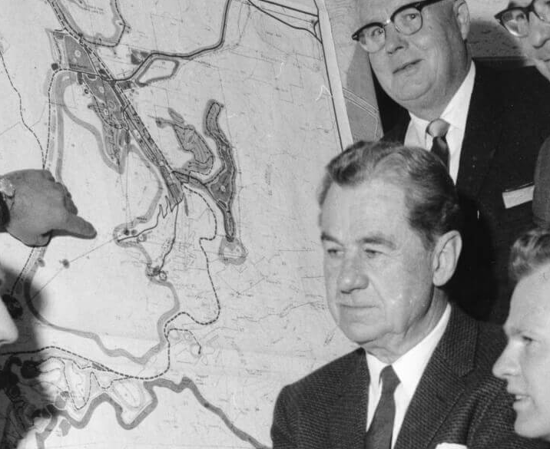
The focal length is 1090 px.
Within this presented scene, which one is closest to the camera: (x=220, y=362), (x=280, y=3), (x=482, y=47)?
(x=220, y=362)

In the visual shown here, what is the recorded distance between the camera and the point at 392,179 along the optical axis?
2710 millimetres

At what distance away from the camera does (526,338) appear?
91.9 inches

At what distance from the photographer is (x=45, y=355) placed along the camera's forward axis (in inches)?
104

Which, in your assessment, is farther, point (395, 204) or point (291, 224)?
point (291, 224)

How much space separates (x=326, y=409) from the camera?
274 centimetres

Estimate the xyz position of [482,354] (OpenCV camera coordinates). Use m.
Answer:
(0.50, 0.31, 2.60)

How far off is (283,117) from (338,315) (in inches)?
38.9

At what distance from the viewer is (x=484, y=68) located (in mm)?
3490

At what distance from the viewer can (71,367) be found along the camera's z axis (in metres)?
2.67

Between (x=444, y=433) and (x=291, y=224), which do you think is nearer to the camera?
(x=444, y=433)

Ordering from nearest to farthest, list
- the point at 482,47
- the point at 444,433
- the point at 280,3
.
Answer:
the point at 444,433 → the point at 280,3 → the point at 482,47

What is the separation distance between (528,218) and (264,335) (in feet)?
2.78

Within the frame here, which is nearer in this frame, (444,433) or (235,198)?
(444,433)

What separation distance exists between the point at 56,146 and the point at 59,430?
2.39 ft

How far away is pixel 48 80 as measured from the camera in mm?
2861

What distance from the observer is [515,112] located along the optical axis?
131 inches

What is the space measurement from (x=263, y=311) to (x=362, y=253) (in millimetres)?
537

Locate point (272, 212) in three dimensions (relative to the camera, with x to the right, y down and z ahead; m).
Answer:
(-0.01, -0.03, 3.29)

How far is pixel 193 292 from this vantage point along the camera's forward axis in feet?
9.78

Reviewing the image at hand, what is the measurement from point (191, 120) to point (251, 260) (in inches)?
17.5

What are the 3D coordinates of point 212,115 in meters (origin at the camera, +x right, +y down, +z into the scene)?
(-0.19, -0.33, 3.25)

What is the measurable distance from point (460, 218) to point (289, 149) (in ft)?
2.62
